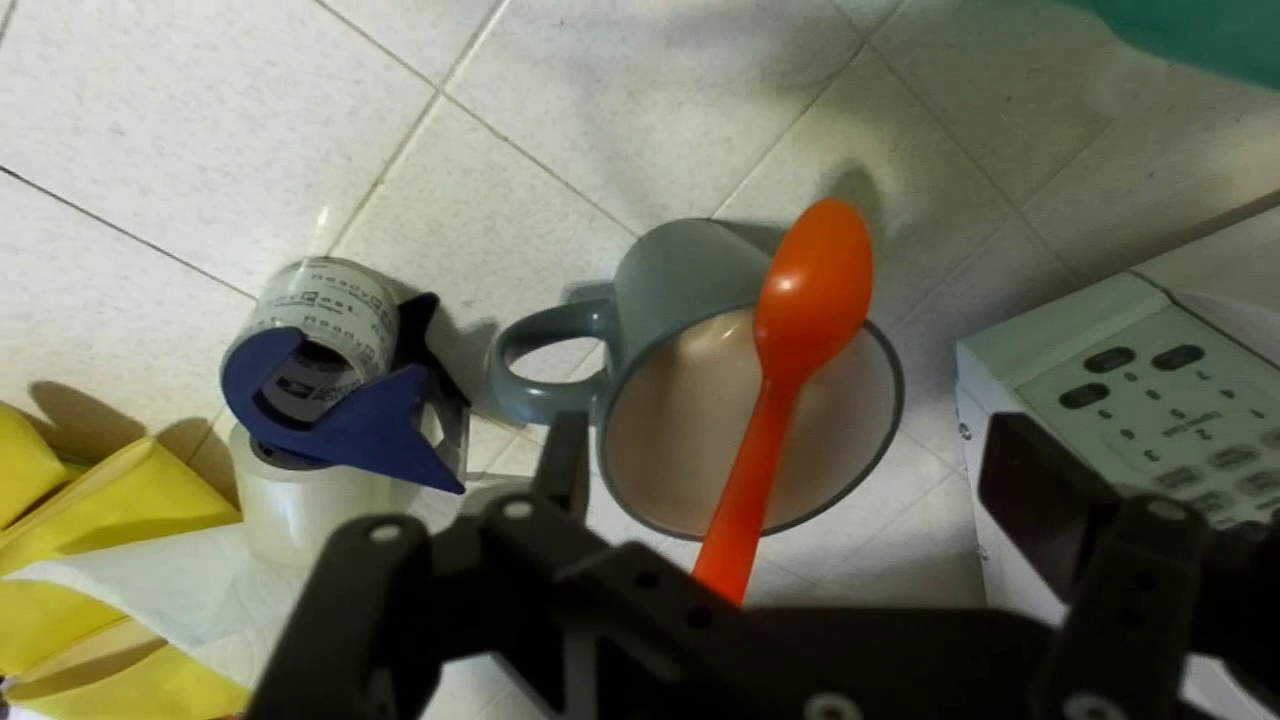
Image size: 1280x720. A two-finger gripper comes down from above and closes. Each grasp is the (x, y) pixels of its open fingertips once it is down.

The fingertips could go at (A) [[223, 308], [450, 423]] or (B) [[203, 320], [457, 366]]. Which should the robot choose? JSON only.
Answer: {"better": "B", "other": "finger_hits_object"}

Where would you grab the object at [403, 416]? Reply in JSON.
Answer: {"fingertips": [[210, 358], [469, 381]]}

